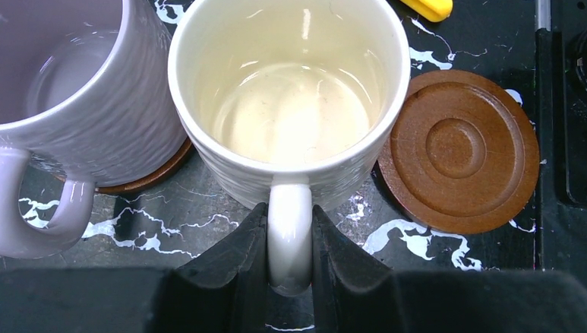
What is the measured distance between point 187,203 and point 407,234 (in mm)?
141

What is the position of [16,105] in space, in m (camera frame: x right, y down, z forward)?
(-0.147, -0.032, 0.173)

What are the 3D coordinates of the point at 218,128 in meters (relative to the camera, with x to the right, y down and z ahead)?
(-0.037, -0.018, 0.161)

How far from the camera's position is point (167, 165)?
196 millimetres

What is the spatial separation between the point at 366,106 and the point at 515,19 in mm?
177

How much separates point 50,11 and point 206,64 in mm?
102

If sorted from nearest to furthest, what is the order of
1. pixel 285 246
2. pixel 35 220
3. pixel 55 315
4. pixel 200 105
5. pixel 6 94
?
1. pixel 55 315
2. pixel 285 246
3. pixel 200 105
4. pixel 6 94
5. pixel 35 220

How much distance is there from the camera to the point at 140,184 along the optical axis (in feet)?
0.64

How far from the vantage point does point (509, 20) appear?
24.5 centimetres

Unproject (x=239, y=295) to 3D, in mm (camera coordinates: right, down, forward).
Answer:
(-10, 24, 60)

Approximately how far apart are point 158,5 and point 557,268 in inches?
12.78

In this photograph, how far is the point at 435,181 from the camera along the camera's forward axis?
208 millimetres

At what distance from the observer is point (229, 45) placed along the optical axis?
15.0 cm

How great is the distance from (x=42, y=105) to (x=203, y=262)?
0.574 ft

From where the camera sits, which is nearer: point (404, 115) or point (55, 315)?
point (55, 315)

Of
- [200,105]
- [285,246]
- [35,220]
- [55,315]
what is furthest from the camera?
[35,220]

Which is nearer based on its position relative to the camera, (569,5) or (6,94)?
(6,94)

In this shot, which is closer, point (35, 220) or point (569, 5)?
point (35, 220)

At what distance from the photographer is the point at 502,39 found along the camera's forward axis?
0.24 metres

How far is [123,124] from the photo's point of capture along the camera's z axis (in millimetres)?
140

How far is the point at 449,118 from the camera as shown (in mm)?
218

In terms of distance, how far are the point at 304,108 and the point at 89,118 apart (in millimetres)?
95

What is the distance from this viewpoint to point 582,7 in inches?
9.74
